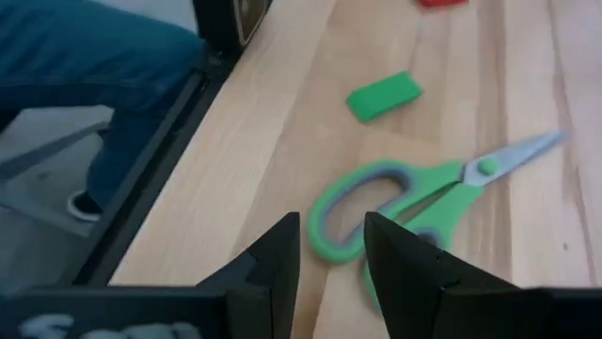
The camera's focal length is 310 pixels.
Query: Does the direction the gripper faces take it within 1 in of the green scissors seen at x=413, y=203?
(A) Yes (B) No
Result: B
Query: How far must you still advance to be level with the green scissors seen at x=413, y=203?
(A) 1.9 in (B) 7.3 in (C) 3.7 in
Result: A
